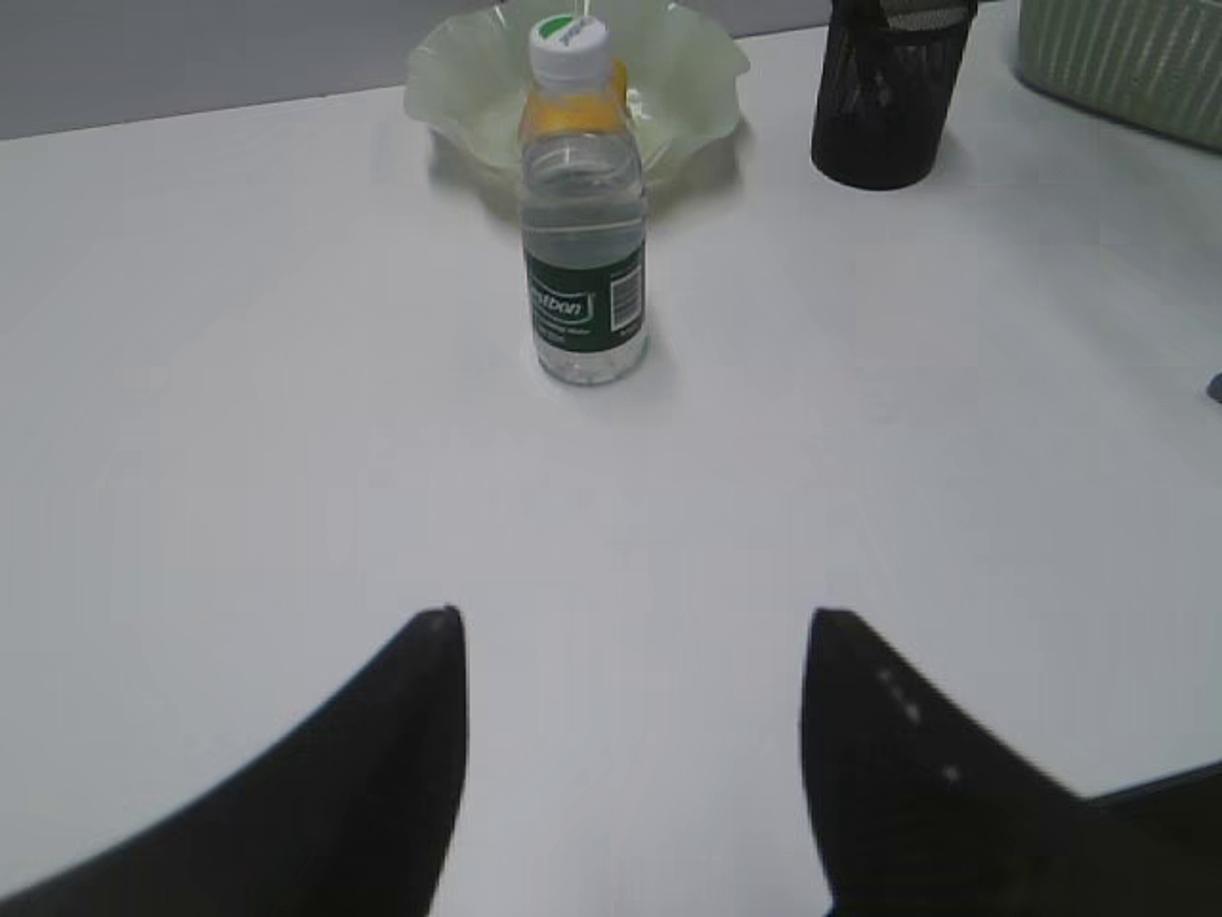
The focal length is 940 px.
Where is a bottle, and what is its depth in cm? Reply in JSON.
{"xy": [583, 182], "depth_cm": 39.6}
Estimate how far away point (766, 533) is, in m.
0.417
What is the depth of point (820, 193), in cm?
58.3
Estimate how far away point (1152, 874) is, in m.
0.066
